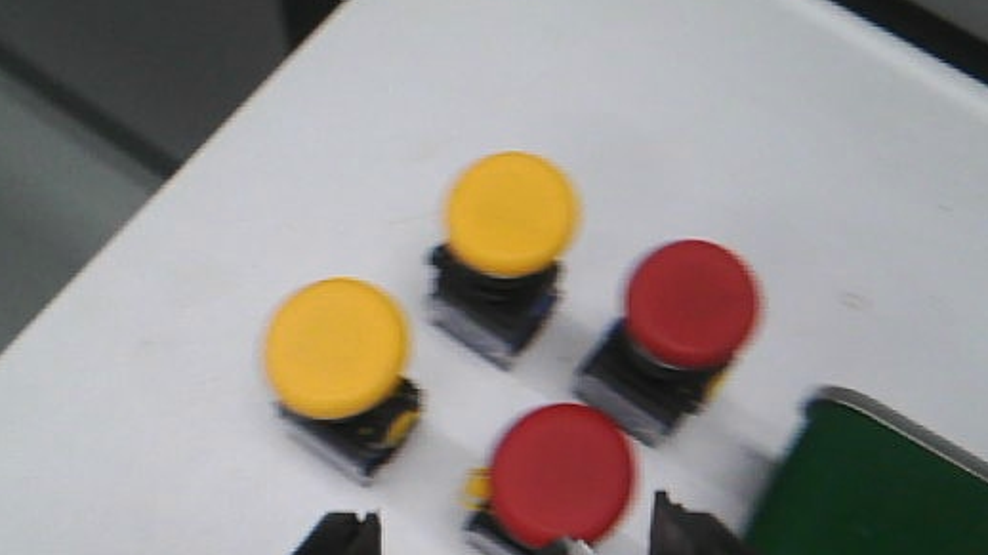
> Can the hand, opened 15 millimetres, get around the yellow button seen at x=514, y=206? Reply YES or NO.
NO
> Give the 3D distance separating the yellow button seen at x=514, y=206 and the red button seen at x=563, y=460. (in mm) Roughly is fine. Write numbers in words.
seventy-two millimetres
